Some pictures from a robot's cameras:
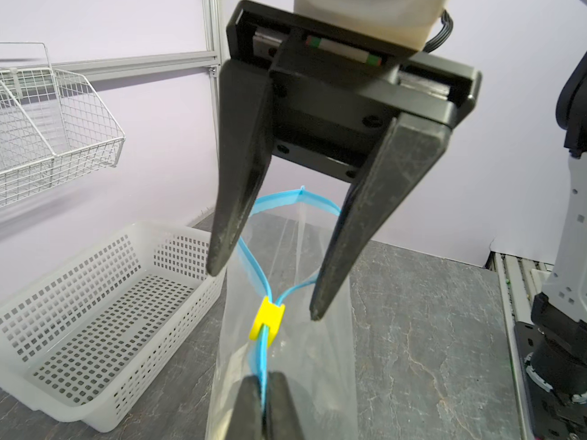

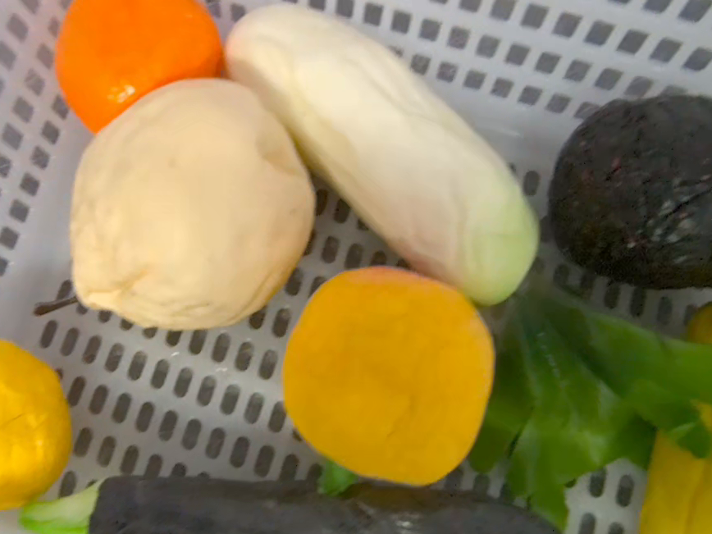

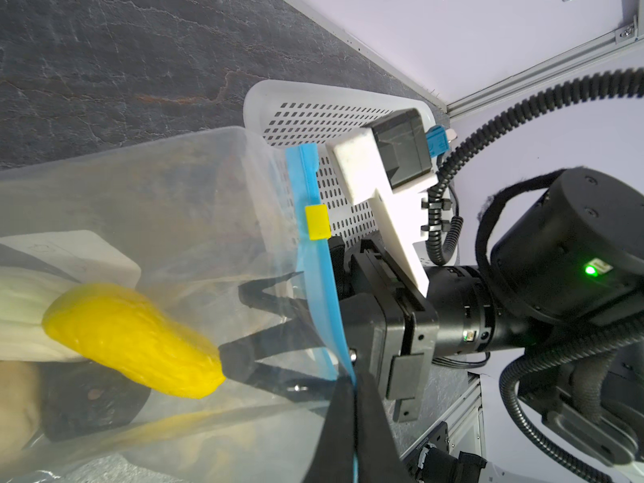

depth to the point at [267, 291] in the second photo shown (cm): 17.3
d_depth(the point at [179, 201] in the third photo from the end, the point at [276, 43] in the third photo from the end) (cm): 67.4
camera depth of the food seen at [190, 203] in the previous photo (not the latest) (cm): 14.9
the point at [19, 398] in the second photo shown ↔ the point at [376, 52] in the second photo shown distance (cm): 15.2
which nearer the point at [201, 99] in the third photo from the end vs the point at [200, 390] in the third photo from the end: point at [200, 390] in the third photo from the end
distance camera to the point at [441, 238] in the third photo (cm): 16.4
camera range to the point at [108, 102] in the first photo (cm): 56.4
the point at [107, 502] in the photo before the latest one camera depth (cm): 15.9
